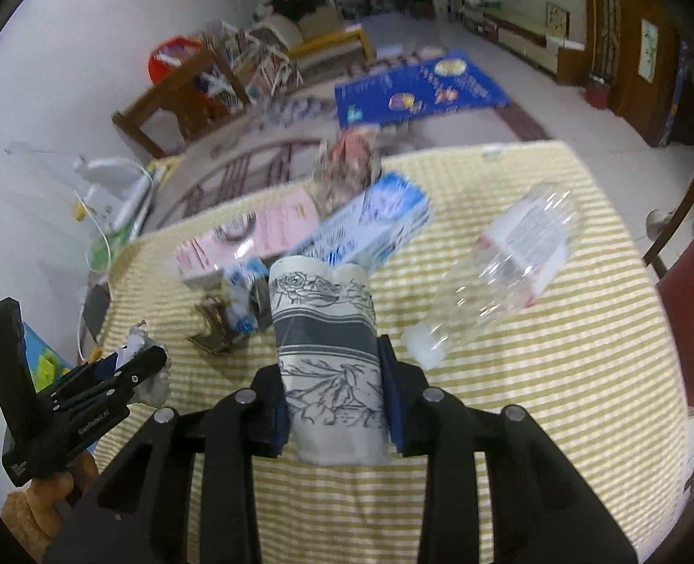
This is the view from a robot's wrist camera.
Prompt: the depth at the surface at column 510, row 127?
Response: 10.4 inches.

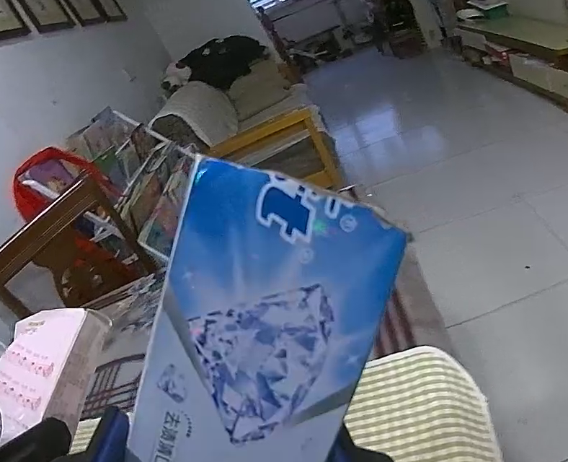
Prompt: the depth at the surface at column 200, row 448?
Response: 3.6 inches.

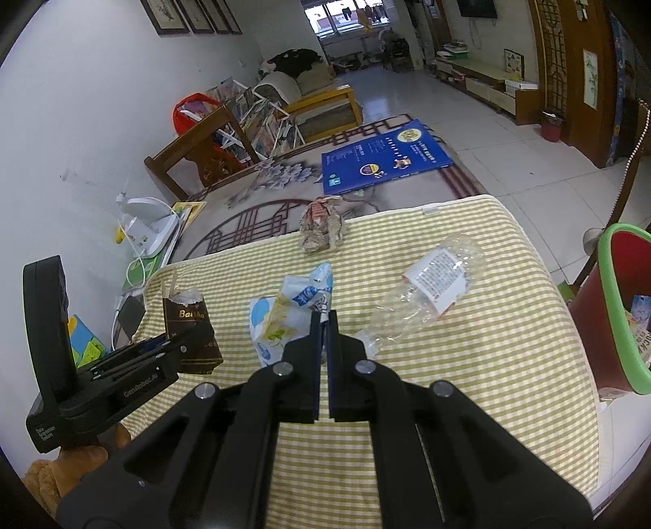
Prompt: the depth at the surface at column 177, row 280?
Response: 18.8 inches.

